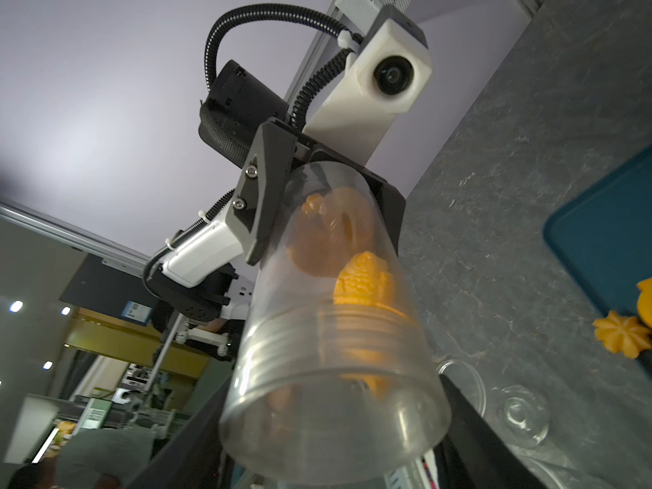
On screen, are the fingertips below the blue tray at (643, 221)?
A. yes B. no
A
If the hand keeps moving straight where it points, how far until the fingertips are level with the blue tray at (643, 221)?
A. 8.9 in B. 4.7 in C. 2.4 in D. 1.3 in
A
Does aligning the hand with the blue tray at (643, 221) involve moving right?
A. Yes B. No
A
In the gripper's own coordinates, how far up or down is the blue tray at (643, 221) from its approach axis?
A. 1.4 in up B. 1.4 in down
B
